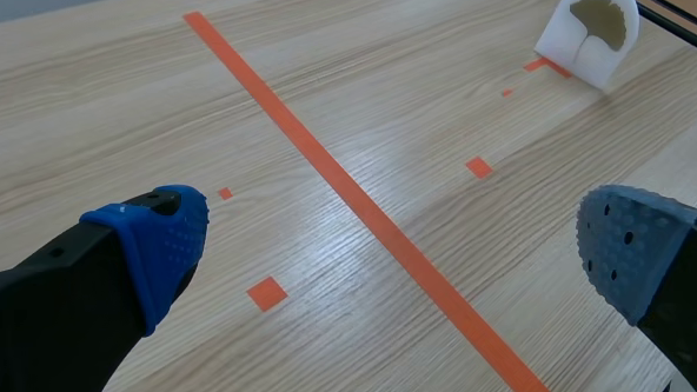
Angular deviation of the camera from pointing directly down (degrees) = 38
